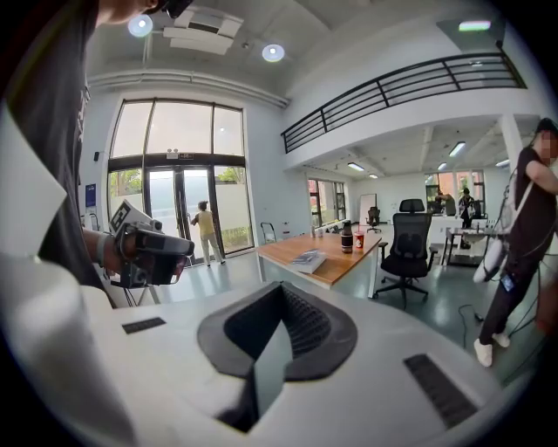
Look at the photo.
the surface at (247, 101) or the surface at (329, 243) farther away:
The surface at (247, 101).
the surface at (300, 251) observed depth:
117 centimeters.
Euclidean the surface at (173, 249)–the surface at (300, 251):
108 centimeters.
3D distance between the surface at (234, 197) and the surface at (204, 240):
144 centimeters.
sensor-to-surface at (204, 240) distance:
267 centimeters.
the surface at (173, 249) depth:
17 centimeters.
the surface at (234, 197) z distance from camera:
354 centimeters.
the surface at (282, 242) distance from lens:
157 centimeters.
